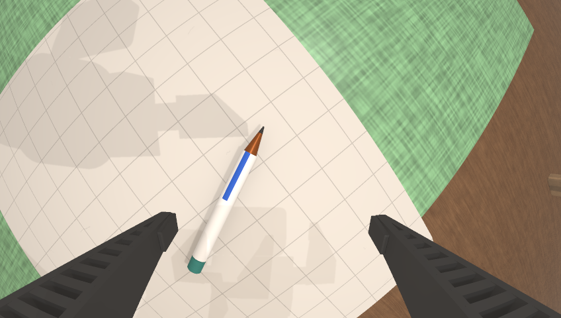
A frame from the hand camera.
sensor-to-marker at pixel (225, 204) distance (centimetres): 20.1
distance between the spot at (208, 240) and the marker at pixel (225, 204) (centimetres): 3.4
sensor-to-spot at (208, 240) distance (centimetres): 20.0
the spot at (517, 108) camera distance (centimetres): 108.9
